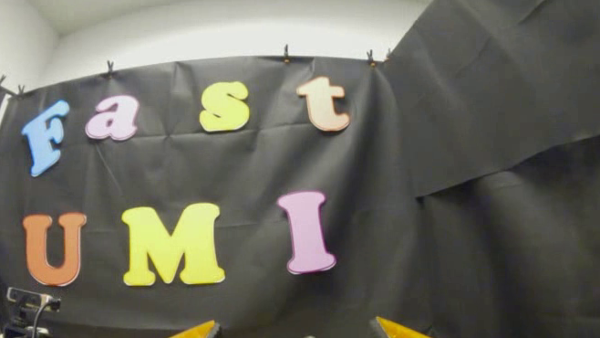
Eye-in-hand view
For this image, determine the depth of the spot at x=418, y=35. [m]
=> 0.973 m
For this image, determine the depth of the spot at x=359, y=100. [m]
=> 1.185 m
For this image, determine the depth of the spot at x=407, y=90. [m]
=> 1.099 m
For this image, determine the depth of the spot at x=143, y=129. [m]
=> 1.011 m
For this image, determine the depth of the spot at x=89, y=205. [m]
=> 0.844 m
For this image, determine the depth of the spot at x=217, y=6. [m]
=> 1.679 m
